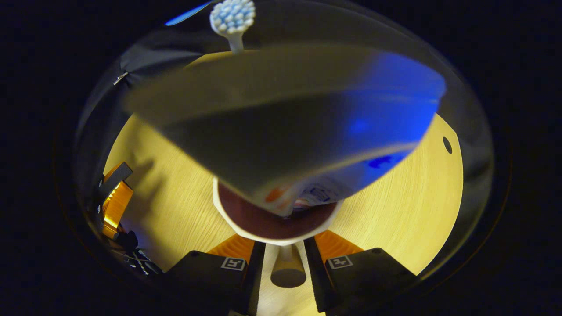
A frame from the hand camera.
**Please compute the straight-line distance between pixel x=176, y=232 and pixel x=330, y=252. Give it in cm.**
roughly 22.8 cm

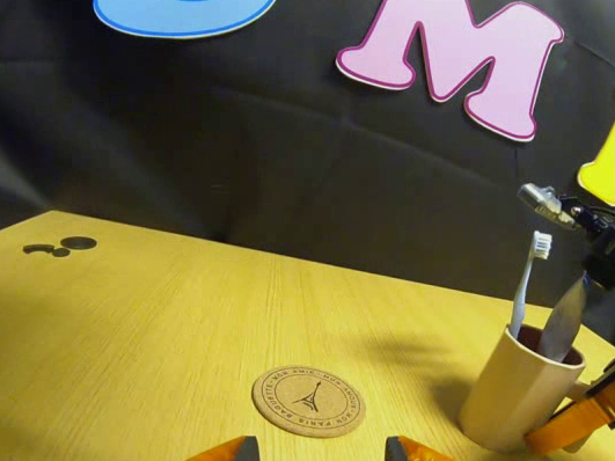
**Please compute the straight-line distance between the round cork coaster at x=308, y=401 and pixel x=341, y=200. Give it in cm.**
roughly 39.0 cm

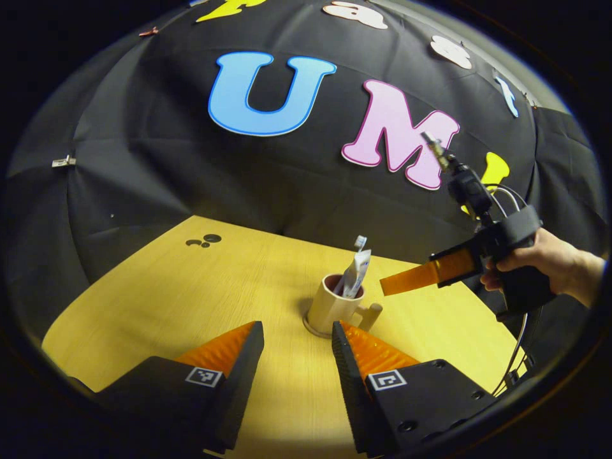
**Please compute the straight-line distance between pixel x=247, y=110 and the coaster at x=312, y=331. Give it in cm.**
roughly 59.9 cm

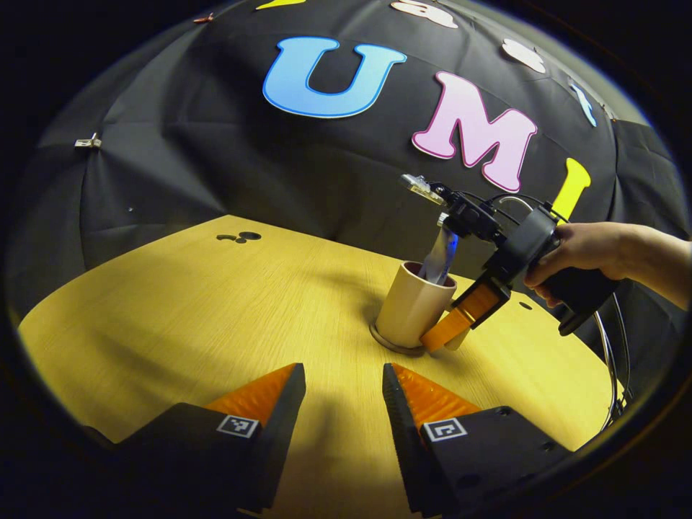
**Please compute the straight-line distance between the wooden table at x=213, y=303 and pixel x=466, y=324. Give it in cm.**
roughly 30.2 cm

